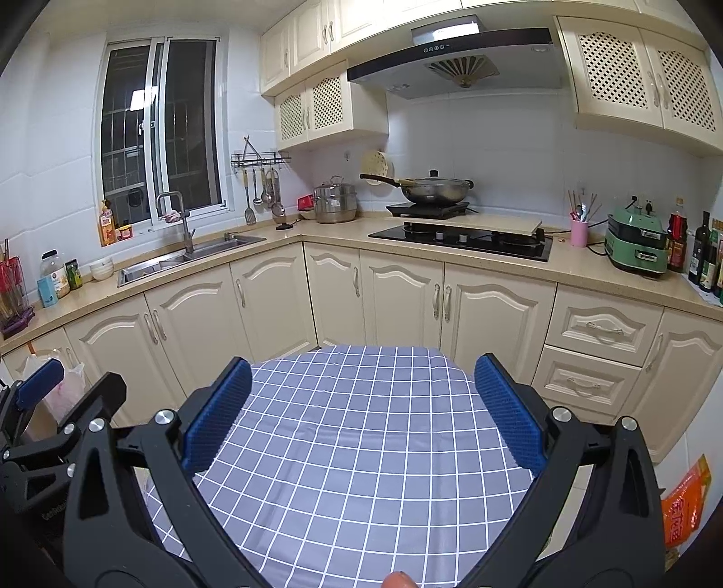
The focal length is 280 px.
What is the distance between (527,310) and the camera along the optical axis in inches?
30.96

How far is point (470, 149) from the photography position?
1258mm

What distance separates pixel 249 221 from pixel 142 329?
1.095 m

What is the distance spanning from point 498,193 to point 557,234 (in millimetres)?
362

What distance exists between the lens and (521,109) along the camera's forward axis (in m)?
0.996

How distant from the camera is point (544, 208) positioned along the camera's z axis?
1.100 metres

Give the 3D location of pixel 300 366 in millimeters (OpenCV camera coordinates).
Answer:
(-126, 174, 531)

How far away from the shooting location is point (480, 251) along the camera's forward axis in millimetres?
913

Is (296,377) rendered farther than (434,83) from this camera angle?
No

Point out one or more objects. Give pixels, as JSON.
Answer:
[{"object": "orange packet", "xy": [685, 507]}]

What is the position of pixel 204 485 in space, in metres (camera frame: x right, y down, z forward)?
(-0.217, 0.282, 0.255)

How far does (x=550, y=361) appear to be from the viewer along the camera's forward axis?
2.508 ft

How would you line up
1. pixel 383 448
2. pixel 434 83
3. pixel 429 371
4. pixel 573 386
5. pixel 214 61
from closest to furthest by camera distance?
1. pixel 383 448
2. pixel 429 371
3. pixel 573 386
4. pixel 434 83
5. pixel 214 61

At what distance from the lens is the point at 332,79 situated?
1.287 m

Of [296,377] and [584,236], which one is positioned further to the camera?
[584,236]

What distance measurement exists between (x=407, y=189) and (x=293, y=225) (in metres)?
0.882

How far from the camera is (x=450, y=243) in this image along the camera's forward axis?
3.266 ft

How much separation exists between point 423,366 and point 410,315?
63.1 centimetres
